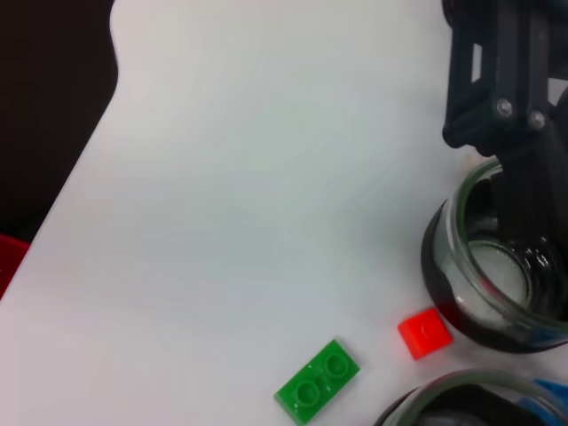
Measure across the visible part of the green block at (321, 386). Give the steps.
Real span ≈ 1.6 cm
Endpoints: (303, 367), (332, 398)
Span in pixels = √((332 - 303)² + (398 - 367)²) = 42 px
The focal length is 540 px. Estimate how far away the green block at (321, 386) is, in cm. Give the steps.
Depth = focal length × real span / span in pixels = 540 × 1.6 / 42 = 20.6 cm
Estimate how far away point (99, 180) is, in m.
0.250
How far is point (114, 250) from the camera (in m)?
0.234
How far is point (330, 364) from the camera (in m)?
0.215
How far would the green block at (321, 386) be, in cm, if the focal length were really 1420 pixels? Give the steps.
Depth = focal length × real span / span in pixels = 1420 × 1.6 / 42 = 54.1 cm
